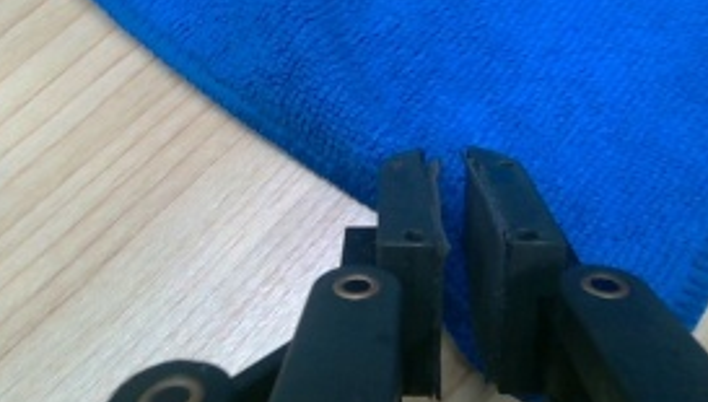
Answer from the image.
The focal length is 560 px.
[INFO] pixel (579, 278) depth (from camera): 7.1 centimetres
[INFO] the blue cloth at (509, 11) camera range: 12.9 centimetres
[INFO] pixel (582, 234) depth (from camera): 9.6 centimetres
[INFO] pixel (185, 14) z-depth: 13.4 centimetres
